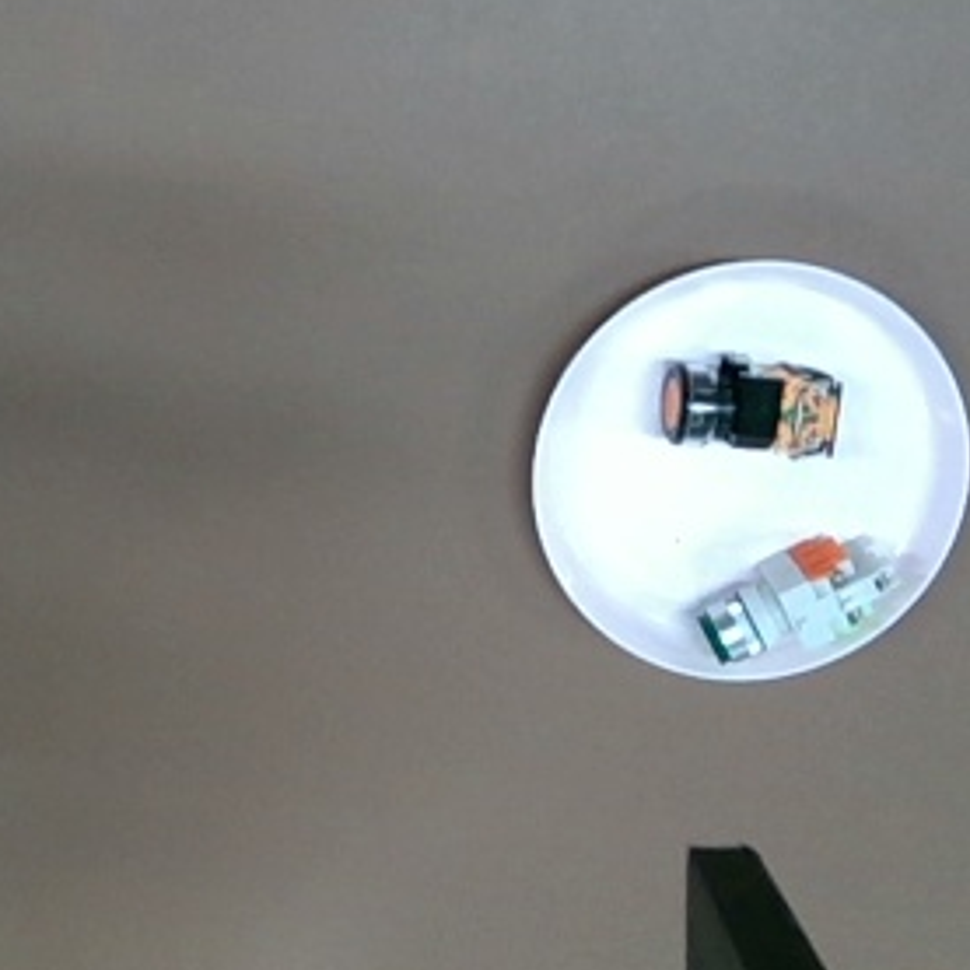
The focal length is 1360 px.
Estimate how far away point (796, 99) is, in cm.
55.3
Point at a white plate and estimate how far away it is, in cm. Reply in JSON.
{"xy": [653, 527], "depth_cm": 59.2}
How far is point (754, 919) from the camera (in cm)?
12.8
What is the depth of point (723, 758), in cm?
61.8
